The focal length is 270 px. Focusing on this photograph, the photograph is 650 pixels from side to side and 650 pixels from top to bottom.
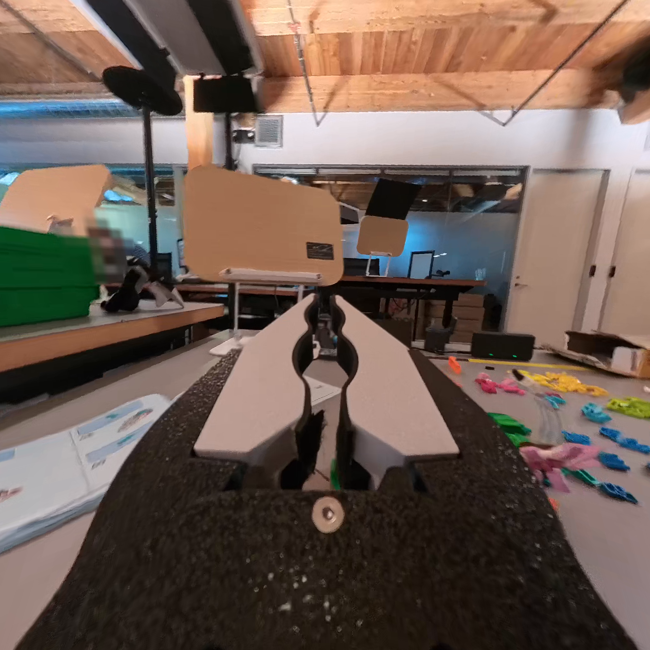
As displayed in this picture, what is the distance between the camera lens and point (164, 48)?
61.2 centimetres

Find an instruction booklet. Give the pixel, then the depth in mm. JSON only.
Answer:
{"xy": [70, 457], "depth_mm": 227}

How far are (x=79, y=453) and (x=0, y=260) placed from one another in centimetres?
30.0

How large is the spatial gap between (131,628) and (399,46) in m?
4.422

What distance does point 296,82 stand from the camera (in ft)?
11.734

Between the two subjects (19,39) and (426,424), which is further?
(19,39)

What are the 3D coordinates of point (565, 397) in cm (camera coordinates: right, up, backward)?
(36.7, -11.1, -41.7)

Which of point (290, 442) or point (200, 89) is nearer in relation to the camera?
point (290, 442)

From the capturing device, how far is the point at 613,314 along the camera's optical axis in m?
3.784

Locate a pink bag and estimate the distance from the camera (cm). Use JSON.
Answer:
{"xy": [559, 457], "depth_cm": 17.1}

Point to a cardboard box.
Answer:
[612, 351]

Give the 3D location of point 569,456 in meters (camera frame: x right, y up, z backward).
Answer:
(0.150, -0.081, -0.167)

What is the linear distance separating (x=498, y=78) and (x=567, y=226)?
6.780ft

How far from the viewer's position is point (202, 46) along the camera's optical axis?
594 mm

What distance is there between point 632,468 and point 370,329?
0.334 meters

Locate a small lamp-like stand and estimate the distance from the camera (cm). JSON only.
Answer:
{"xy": [260, 228], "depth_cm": 58.0}

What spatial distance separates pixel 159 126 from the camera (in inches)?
150.81

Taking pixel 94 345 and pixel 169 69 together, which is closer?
pixel 94 345

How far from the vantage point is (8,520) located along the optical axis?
0.169m

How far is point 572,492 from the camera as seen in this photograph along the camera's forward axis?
0.725 ft

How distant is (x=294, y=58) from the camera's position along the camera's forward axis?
10.762ft
